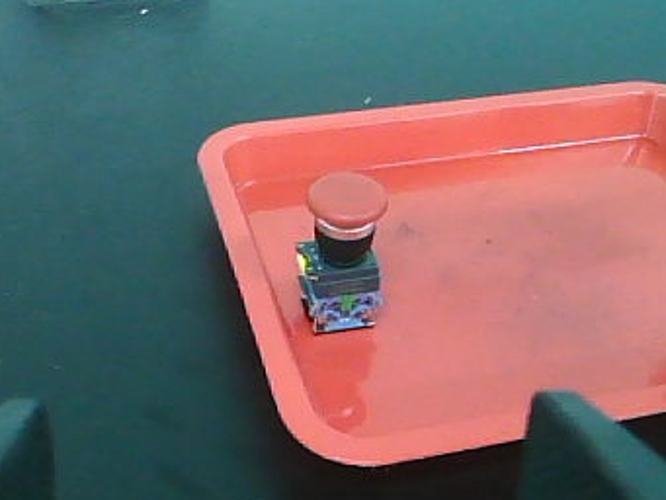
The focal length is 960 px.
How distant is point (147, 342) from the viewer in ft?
1.554

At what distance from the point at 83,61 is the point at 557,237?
366 millimetres

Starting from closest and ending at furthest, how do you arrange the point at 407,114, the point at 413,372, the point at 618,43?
the point at 413,372 → the point at 407,114 → the point at 618,43

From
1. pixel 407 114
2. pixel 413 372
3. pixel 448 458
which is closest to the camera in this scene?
pixel 448 458

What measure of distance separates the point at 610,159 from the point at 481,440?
0.952ft

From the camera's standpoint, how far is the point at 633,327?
50.1cm

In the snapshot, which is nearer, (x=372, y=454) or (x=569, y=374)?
(x=372, y=454)

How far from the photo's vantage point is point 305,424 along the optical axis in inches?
15.72

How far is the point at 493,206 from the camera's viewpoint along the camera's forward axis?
1.893 feet

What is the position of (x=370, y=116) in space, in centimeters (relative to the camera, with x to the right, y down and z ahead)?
(2.3, -8.3, 59.4)

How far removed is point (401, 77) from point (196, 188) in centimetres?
20.2

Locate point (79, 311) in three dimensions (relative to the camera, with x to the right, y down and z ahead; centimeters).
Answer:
(-12.9, 3.2, 49.0)

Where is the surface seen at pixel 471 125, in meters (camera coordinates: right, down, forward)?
(0.088, -0.078, 0.609)

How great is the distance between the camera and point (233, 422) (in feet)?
1.437

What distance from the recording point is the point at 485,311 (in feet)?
1.648

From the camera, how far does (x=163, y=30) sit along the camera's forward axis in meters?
0.746

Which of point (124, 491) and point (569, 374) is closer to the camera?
point (124, 491)

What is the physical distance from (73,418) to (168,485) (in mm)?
58

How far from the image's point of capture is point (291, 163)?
22.94 inches

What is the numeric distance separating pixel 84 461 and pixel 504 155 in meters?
0.335

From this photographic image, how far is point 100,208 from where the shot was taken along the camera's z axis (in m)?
0.559

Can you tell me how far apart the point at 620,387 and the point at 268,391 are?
16.6 cm

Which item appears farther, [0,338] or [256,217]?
[256,217]
